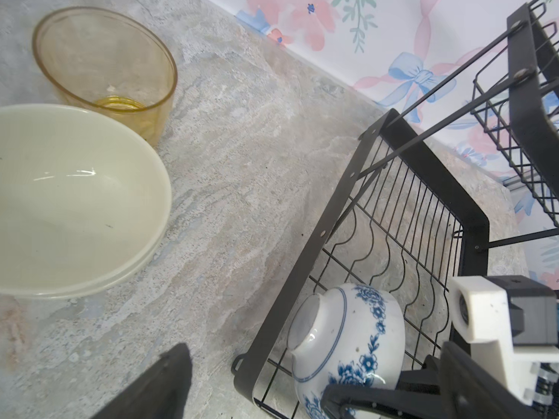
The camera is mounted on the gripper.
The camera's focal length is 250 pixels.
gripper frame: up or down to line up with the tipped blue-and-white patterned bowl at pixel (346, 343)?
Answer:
Down
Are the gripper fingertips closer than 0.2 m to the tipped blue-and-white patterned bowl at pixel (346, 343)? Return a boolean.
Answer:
True
